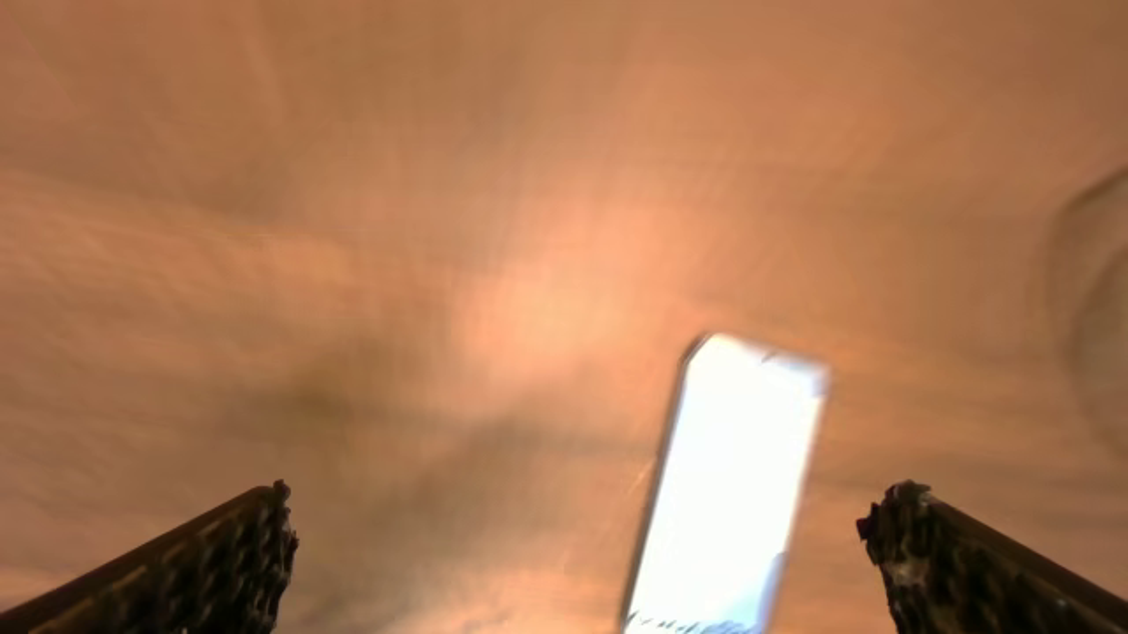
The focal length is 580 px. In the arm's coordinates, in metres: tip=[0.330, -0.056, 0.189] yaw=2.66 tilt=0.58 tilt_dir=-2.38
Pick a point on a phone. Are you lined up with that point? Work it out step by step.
Phone: pixel (753, 388)
Going straight down, the gripper lands at: (479, 419)
Gap right in the picture: about 0.150 m
Gap up in the picture: about 0.017 m
Picture right, in the arm's axes = (cos(yaw), sin(yaw)) = (cos(2.66), sin(2.66)) = (-0.886, 0.463)
Picture up, in the arm's axes = (-sin(yaw), cos(yaw)) = (-0.463, -0.886)
Move = gap right * picture right + gap up * picture up = 0.150 * (-0.886, 0.463) + 0.017 * (-0.463, -0.886) = (-0.141, 0.054) m
Target = tip + move = (0.330, -0.056) + (-0.141, 0.054) = (0.189, -0.002) m
Length of the move = sqrt((-0.141)^2 + 0.054^2) = 0.151 m
Lined up (within 0.02 m)? 0.151 >= 0.02, so no
